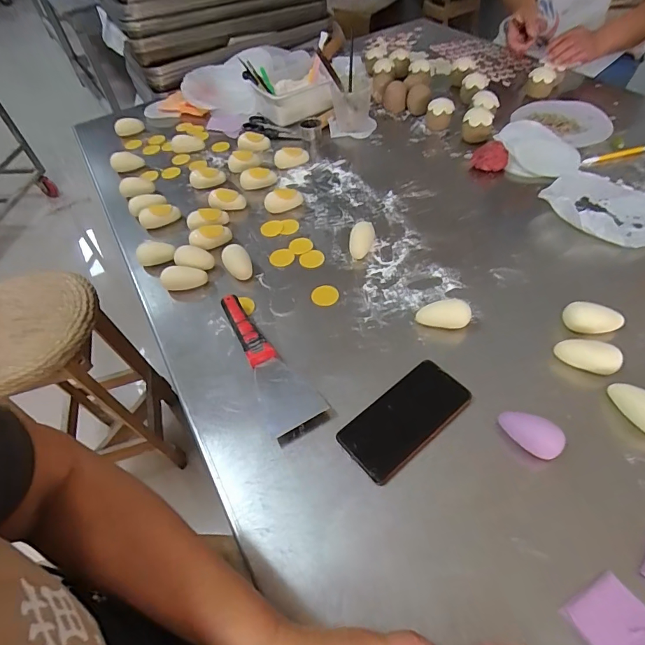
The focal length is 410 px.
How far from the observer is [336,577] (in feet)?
1.307

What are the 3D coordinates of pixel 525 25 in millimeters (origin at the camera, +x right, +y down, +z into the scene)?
(477, -700, 977)

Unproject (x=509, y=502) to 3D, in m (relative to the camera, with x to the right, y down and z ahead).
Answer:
(0.193, 0.185, 0.427)

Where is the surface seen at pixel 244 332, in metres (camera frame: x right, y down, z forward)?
(-0.106, 0.014, 0.565)

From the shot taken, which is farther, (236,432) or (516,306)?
(516,306)

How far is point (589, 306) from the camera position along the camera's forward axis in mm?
539

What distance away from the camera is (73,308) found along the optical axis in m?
0.849

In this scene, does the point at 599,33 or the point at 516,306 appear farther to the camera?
the point at 599,33

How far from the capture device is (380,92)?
3.218ft

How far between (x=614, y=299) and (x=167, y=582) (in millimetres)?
640

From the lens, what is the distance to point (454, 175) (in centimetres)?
83.0

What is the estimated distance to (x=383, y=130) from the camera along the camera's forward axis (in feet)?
3.079

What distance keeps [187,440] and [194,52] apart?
1165mm

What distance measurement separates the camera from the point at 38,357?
30.63 inches

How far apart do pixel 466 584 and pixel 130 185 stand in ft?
2.849

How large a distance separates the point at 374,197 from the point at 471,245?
0.693 feet

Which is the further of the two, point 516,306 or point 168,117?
point 168,117

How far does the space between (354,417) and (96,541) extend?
284 mm

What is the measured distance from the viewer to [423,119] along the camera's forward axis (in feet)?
2.999

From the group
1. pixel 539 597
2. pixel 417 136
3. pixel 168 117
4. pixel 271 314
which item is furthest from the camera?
pixel 168 117

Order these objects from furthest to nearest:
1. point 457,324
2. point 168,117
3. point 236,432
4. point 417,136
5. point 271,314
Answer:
point 168,117
point 417,136
point 271,314
point 457,324
point 236,432

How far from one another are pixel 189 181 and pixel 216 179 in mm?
73

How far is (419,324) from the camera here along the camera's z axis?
578mm
